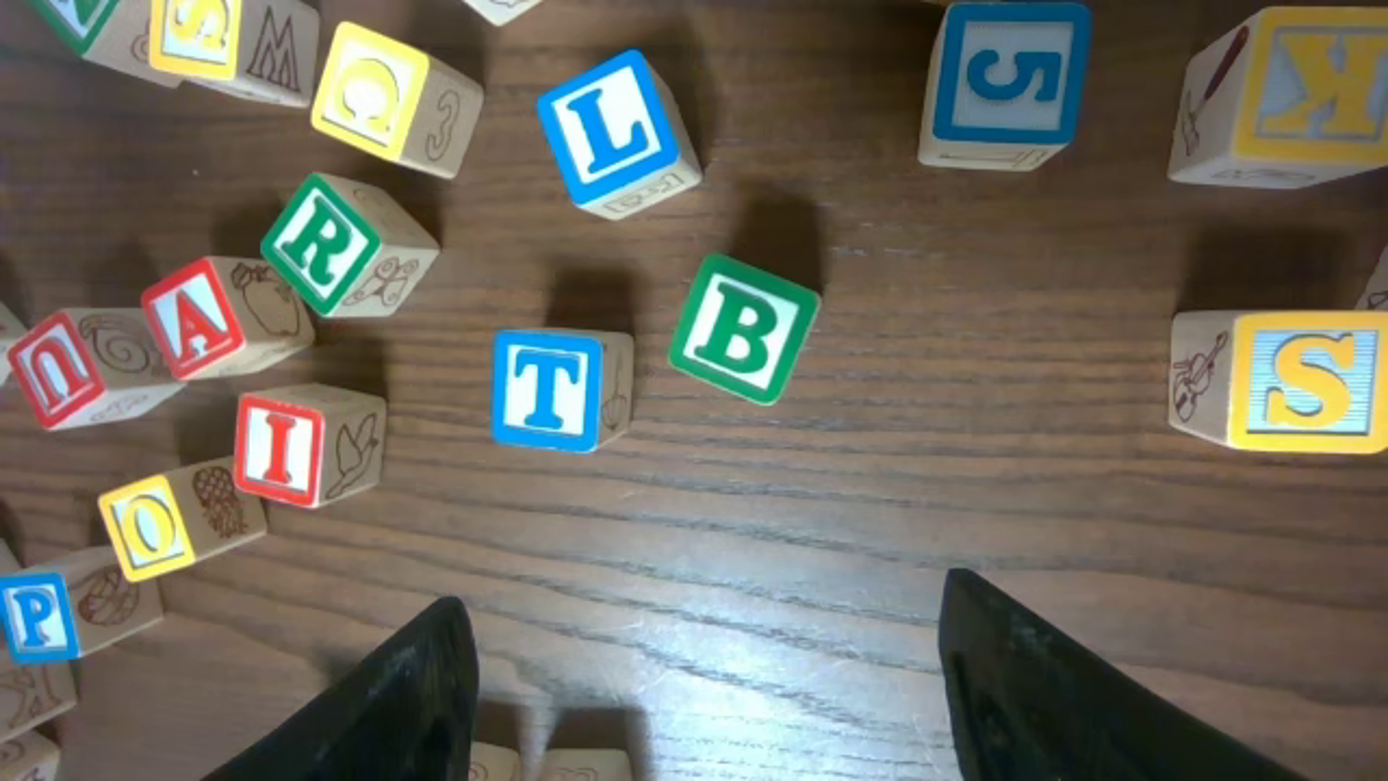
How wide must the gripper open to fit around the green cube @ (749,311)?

3.0 centimetres wide.

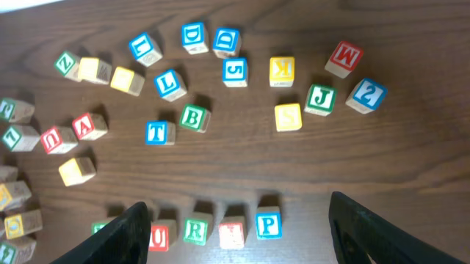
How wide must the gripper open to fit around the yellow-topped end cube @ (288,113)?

3.1 centimetres wide.

